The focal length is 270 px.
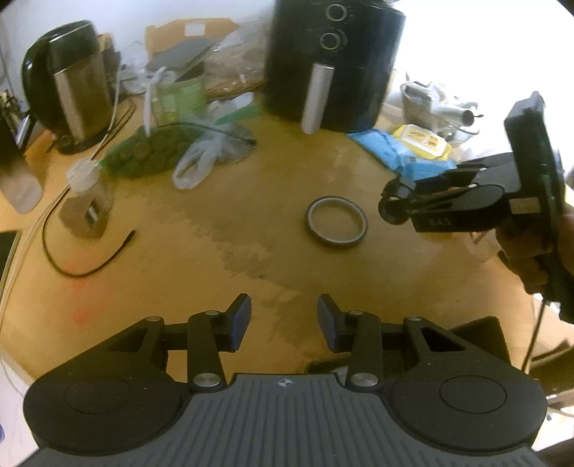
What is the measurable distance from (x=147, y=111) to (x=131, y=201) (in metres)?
0.136

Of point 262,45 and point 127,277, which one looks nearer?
point 127,277

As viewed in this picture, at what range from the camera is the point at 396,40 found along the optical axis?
1.143 ft

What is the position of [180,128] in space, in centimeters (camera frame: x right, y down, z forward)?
(-17.1, -18.4, 39.1)

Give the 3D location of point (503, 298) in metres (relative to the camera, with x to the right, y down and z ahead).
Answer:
(0.367, 0.099, 0.327)

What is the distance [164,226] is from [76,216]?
0.124m

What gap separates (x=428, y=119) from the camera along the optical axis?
46.8 cm

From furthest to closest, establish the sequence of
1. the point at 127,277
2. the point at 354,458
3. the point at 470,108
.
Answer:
the point at 470,108
the point at 127,277
the point at 354,458

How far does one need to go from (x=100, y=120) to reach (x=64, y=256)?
1.001 ft

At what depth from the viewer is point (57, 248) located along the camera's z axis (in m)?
0.282

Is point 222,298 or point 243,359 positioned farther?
point 222,298

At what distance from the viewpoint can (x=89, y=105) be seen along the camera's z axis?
1.209 ft

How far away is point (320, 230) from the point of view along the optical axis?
35.6 centimetres

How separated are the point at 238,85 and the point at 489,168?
1.777ft

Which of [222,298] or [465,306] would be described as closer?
[222,298]

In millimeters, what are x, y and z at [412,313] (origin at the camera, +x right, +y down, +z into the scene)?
(162, 92, 301)

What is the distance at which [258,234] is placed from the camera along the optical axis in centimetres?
34.0

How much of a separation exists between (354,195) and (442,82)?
490 millimetres

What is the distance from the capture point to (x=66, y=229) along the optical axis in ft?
0.991

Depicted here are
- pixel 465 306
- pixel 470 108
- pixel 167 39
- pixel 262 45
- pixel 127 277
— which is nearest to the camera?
pixel 127 277

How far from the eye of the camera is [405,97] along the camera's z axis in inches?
19.35

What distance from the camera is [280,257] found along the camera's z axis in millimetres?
325

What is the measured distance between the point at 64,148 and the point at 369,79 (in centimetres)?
61.4
